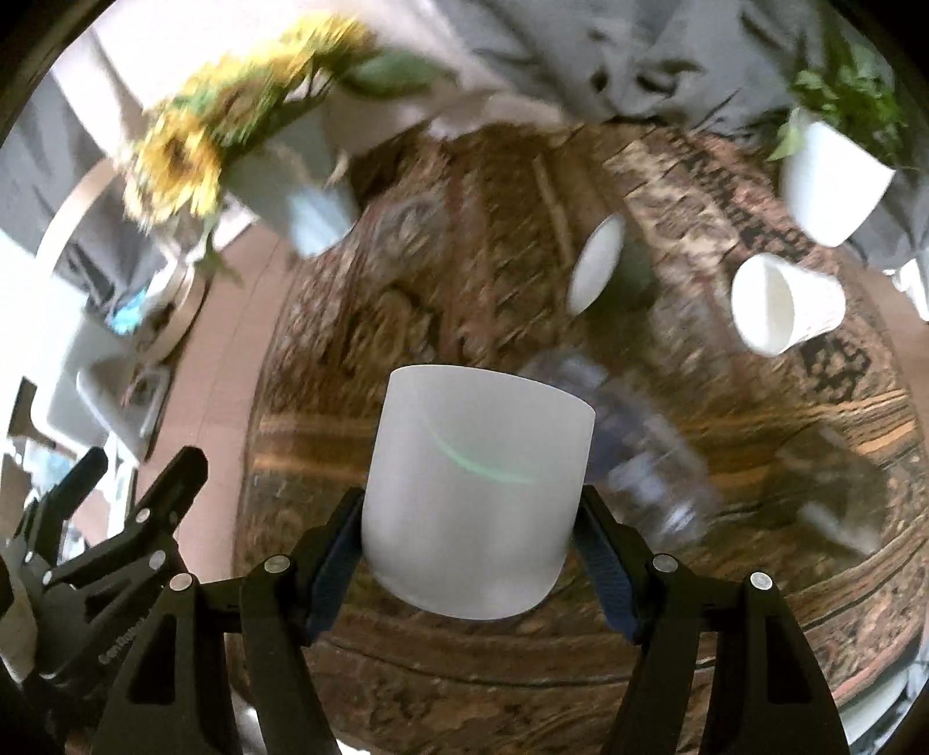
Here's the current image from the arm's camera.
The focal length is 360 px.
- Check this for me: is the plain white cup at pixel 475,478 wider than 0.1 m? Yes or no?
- no
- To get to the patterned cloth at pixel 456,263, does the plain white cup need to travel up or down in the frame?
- up
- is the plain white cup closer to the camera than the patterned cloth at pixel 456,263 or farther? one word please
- closer
